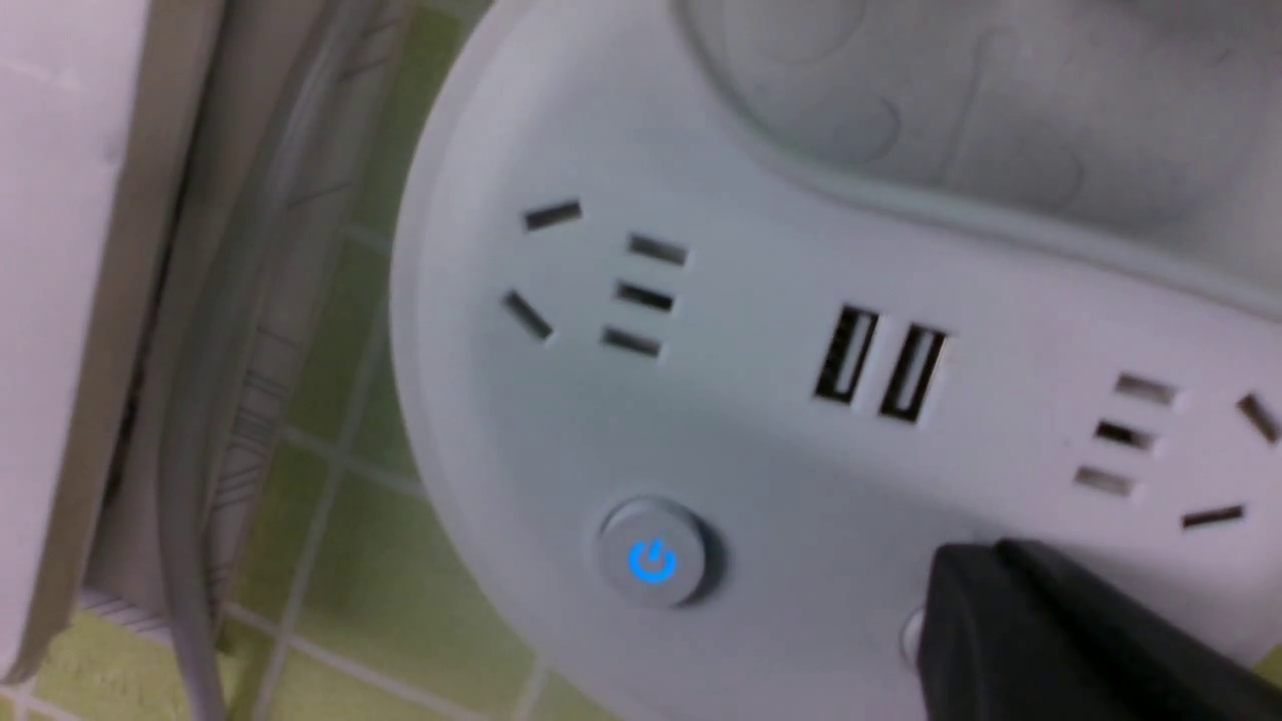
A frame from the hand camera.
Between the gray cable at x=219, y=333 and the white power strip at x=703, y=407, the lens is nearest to the white power strip.
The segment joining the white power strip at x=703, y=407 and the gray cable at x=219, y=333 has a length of 8.5 cm.
